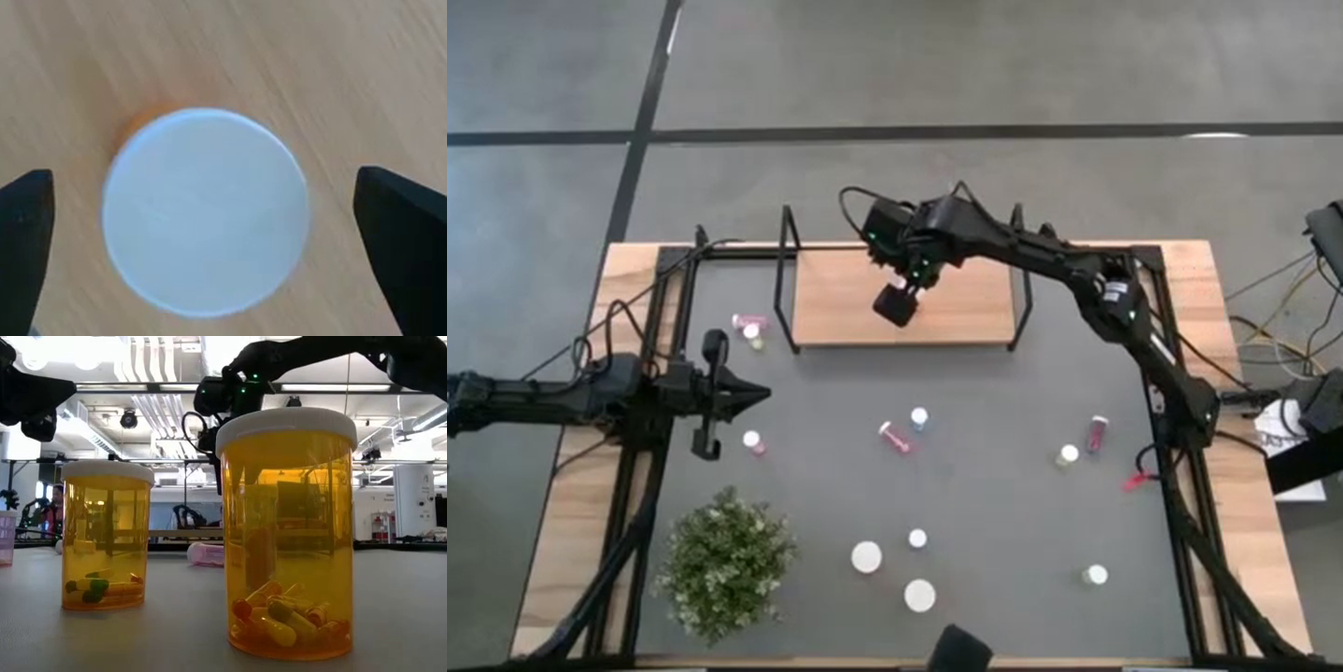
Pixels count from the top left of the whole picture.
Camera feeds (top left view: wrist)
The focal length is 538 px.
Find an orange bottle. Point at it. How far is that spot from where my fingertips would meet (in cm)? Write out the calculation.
Where the fingertips would meet: at (219, 199), depth: about 10.9 cm
Orange bottle: at (205, 208), depth: about 11.2 cm
Ahead = object depth - fingertip depth = 11.2 - 10.9 = 0.3 cm
Right of the fingertips: about -0.2 cm
Down from the fingertips: about 0.3 cm
Straight-line distance = sqrt(ahead^2 + right^2 + down^2) = sqrt(0.3^2 + (-0.2)^2 + 0.3^2) = 0.5 cm
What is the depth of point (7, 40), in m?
0.17
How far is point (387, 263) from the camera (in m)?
0.10
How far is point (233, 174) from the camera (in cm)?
11.2
